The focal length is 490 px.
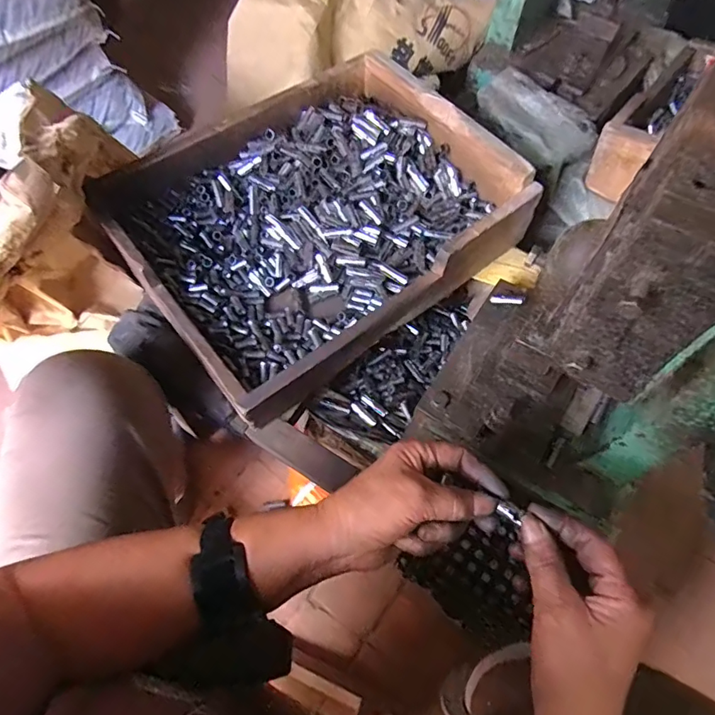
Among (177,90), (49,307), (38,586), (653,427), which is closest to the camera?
(38,586)

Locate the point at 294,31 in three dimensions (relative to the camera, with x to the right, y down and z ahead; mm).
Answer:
(-110, -572, 862)

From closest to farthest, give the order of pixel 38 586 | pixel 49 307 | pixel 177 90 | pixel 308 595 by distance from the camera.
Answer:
1. pixel 38 586
2. pixel 49 307
3. pixel 308 595
4. pixel 177 90

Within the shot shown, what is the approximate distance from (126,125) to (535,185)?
1.017m

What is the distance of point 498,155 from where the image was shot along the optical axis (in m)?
0.594

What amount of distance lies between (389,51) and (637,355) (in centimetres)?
82.5

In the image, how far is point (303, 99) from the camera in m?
0.675

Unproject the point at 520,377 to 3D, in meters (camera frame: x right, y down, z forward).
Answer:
(0.166, 0.021, 0.501)

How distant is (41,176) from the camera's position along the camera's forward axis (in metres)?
0.482

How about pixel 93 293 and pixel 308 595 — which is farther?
pixel 308 595

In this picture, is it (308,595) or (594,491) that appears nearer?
(594,491)

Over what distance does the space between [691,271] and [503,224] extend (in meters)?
0.371

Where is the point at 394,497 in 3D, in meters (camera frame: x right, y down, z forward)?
(0.025, 0.095, 0.333)

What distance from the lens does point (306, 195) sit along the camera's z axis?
65.5 centimetres

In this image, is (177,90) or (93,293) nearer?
(93,293)

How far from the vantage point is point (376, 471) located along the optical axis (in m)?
0.348

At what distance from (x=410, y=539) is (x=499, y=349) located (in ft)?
0.850

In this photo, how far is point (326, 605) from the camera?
799mm

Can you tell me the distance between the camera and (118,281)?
64.1cm

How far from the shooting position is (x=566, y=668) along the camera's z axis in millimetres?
281

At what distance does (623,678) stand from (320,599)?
23.62 inches

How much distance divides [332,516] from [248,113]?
0.533 metres

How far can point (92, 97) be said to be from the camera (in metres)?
1.099
